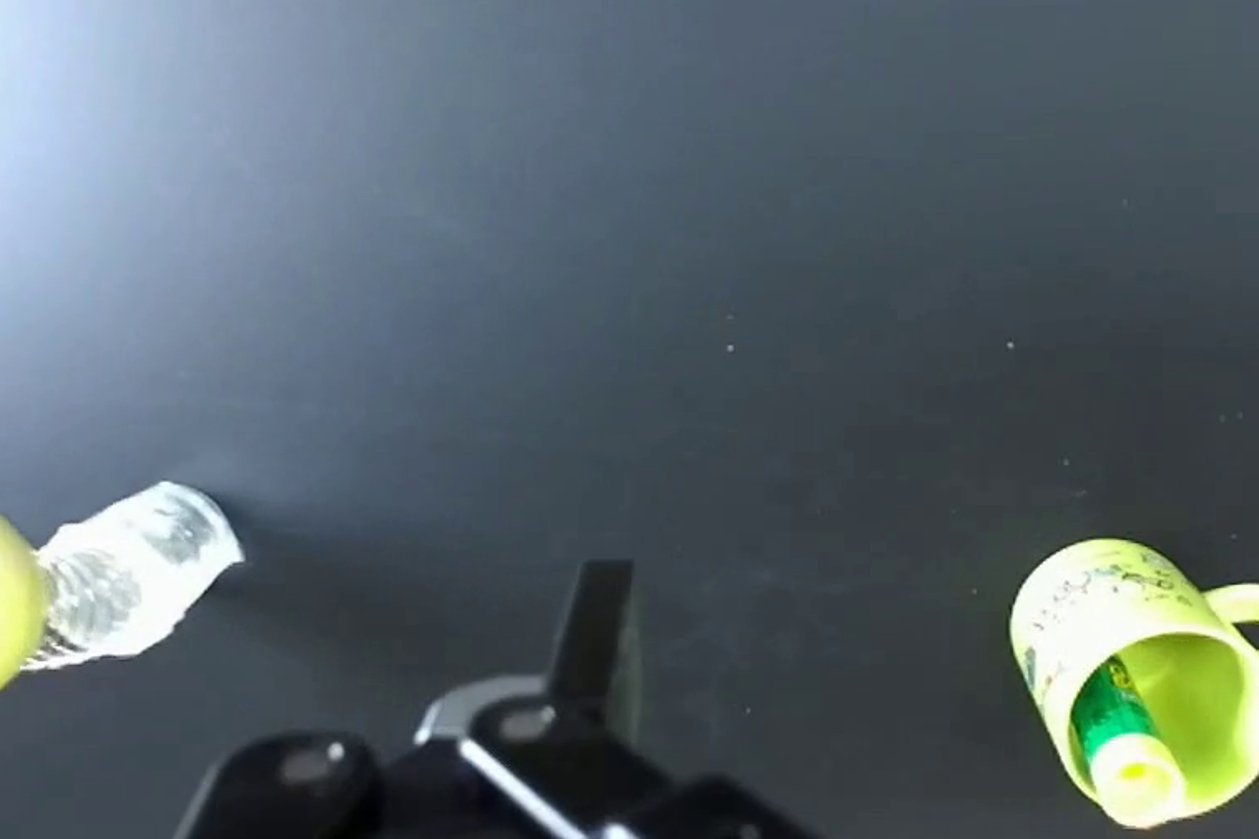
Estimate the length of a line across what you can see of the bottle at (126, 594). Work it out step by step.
Real size ≈ 6.0 cm
Edges: (91, 517), (150, 647)
Size in pixels = √((150 - 91)² + (647 - 517)²) = 143 px
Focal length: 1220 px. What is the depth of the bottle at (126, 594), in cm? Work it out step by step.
Depth = focal length × real size / size in pixels = 1220 × 6.0 / 143 = 51.2 cm
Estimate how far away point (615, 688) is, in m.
0.130
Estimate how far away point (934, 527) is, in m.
0.551
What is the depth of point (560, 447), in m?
0.540
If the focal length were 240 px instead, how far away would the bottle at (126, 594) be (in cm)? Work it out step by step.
Depth = focal length × real size / size in pixels = 240 × 6.0 / 143 = 10.1 cm
